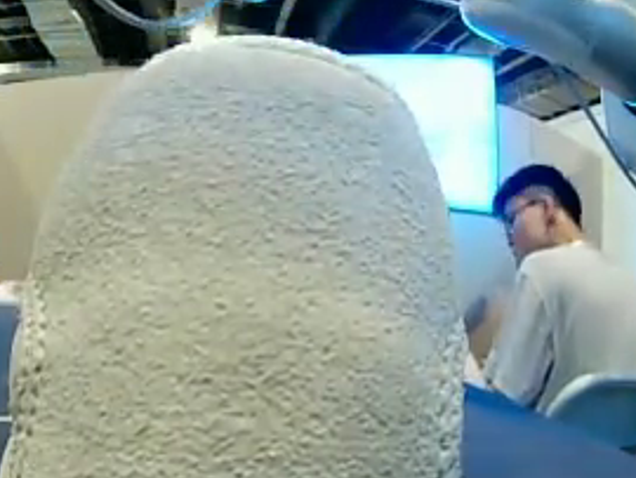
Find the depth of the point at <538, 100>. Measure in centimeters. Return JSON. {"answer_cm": 391.4}
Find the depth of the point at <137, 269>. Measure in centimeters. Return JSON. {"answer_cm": 5.9}
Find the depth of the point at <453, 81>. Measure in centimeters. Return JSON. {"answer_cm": 193.2}
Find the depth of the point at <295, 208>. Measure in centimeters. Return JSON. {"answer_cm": 6.6}
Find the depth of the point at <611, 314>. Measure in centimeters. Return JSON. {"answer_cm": 86.7}
